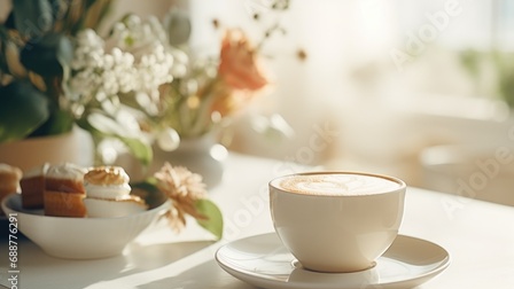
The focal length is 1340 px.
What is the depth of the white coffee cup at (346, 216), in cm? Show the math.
Opposite edges: (270, 215), (403, 215)
Actual size ≈ 8.8 cm
Apparent size = 403 - 270 = 133 px
Distance = focal length × actual size / apparent size = 1340 × 8.8 / 133 = 88.7 cm
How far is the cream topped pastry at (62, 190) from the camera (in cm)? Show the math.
Opposite edges: (65, 163), (65, 216)
Actual size ≈ 4.0 cm
Apparent size = 216 - 163 = 53 px
Distance = focal length × actual size / apparent size = 1340 × 4.0 / 53 = 101.1 cm
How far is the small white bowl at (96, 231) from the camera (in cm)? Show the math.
Opposite edges: (2, 204), (167, 207)
Actual size ≈ 12.2 cm
Apparent size = √((167 - 2)² + (207 - 204)²) = 165 px
Distance = focal length × actual size / apparent size = 1340 × 12.2 / 165 = 99.1 cm
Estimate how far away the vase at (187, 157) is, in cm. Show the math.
Opposite edges: (153, 147), (224, 164)
Actual size ≈ 6.9 cm
Apparent size = √((224 - 153)² + (164 - 147)²) = 73 px
Distance = focal length × actual size / apparent size = 1340 × 6.9 / 73 = 126.7 cm
